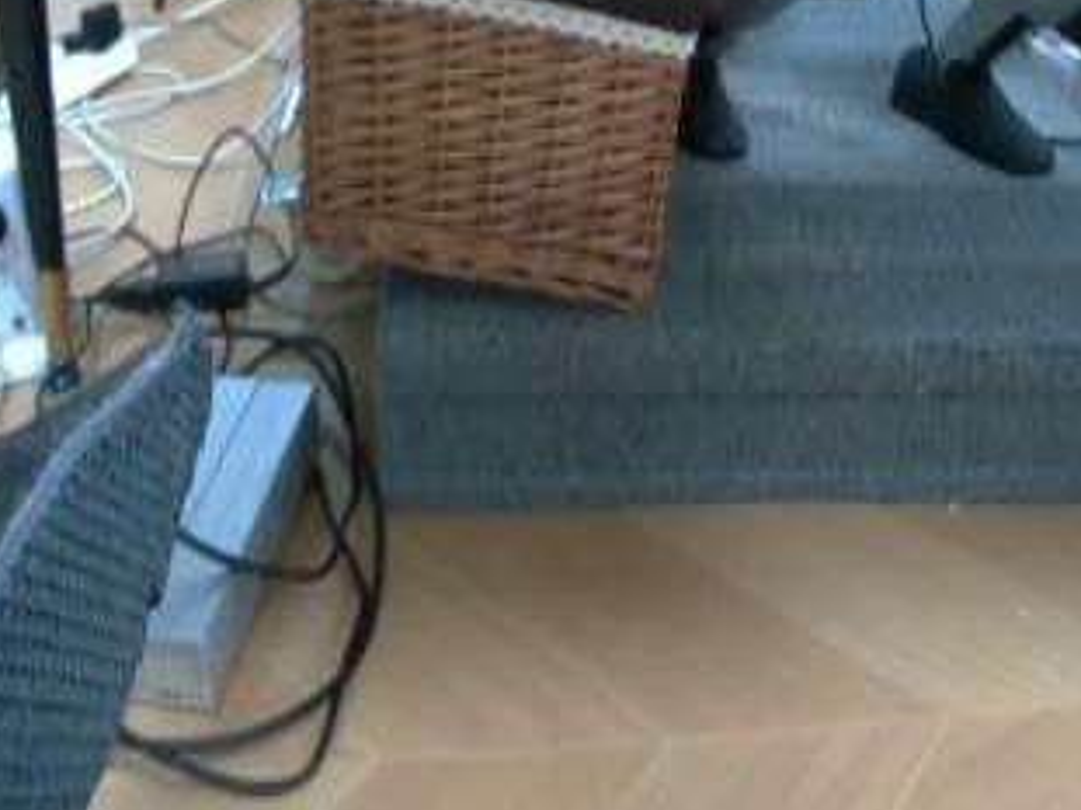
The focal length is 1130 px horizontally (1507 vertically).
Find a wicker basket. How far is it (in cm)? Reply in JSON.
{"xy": [491, 130], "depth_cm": 87.5}
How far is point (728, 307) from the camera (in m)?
0.944
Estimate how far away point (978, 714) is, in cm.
79.4
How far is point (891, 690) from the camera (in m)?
0.809
